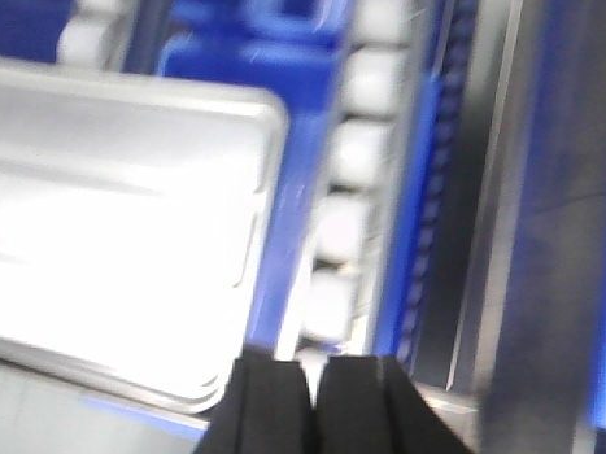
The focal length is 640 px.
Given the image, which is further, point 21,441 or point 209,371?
point 21,441

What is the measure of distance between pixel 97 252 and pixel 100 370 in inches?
2.05

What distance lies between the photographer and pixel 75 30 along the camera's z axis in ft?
1.112

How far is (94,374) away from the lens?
0.911 ft

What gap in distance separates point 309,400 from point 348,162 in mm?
208

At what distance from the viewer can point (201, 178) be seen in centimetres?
28.6

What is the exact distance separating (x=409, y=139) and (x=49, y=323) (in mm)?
184

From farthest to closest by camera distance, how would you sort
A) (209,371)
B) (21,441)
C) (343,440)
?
(21,441)
(209,371)
(343,440)

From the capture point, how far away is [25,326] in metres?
0.289

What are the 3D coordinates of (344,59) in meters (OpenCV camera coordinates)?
(0.020, -0.082, 0.311)

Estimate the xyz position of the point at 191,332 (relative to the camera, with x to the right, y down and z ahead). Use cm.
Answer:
(-4.7, 4.5, 27.4)

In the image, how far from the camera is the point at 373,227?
11.47 inches

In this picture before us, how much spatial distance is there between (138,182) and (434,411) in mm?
219

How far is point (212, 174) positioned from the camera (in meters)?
0.286

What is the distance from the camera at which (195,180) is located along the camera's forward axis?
0.286m

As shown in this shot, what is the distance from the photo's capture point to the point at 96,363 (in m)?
0.279

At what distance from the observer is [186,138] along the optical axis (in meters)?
0.290

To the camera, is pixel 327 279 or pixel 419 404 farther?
pixel 327 279

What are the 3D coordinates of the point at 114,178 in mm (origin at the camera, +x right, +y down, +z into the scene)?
(-84, -22, 288)

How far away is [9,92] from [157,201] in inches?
3.64

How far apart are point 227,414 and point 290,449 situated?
13 mm

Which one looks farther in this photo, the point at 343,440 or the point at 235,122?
the point at 235,122

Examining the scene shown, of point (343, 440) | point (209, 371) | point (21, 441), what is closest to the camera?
point (343, 440)
